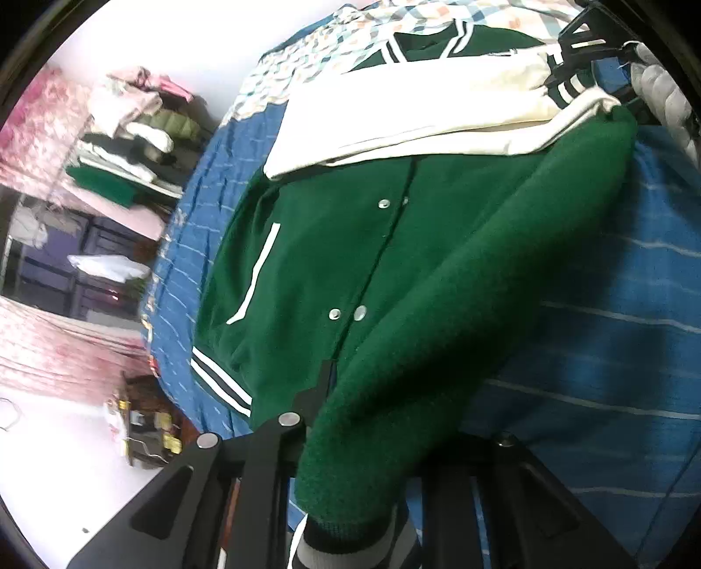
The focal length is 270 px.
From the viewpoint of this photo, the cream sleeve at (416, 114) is 244 mm away.
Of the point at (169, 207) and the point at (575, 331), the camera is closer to the point at (575, 331).
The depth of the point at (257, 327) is 295 mm.
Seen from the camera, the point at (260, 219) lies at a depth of 380 mm.
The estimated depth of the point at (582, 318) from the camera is 127 mm.
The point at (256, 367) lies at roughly 272 mm from the camera.
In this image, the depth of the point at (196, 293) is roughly 467 mm.
